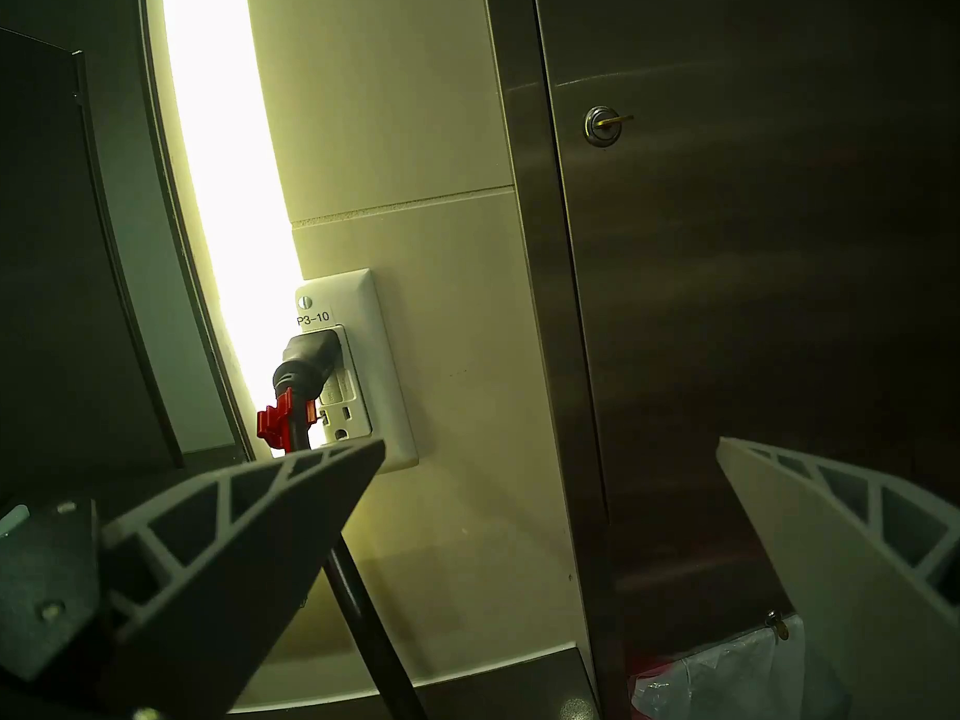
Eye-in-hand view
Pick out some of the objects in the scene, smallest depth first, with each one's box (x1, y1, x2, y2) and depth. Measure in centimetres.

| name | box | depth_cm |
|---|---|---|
| red plastic clip | [256, 388, 317, 451] | 20.2 |
| white wall outlet | [295, 269, 418, 472] | 28.0 |

